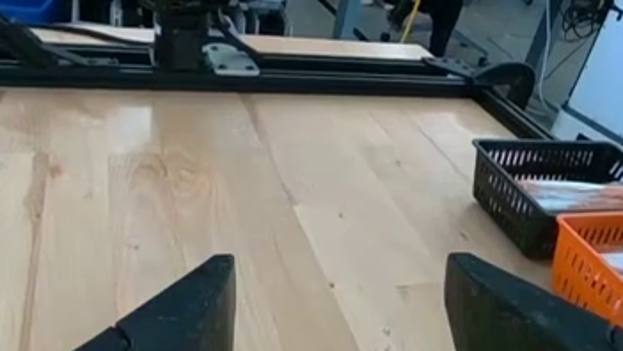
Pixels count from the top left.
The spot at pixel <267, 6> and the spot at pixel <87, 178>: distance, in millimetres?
1903 millimetres.
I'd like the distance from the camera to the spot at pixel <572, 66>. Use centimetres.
283.2 centimetres.
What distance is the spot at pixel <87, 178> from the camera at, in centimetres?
44.6 centimetres.
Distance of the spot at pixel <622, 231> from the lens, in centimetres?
43.7 centimetres.
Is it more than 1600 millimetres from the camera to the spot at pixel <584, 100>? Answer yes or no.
Yes.
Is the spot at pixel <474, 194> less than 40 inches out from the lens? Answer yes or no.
Yes.
